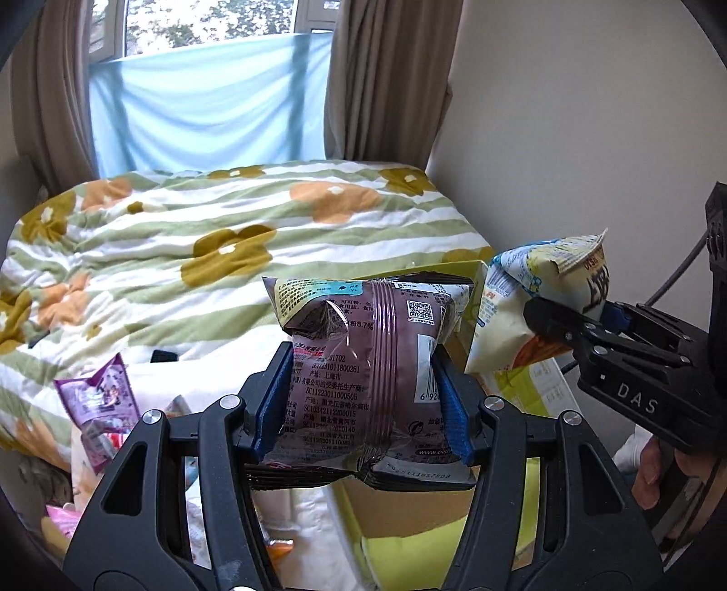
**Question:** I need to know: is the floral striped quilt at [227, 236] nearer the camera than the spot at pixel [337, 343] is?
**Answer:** No

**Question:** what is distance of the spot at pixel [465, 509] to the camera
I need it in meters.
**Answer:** It's about 0.252 m away.

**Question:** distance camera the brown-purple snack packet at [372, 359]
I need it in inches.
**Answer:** The depth is 3.9 in.

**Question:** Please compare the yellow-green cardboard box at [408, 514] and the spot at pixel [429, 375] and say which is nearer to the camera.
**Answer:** The spot at pixel [429, 375] is closer to the camera.

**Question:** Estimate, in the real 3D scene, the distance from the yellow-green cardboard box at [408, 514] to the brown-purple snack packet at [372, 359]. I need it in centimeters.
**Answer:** That's roughly 30.8 cm.

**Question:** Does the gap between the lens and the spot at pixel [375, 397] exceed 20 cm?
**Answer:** No

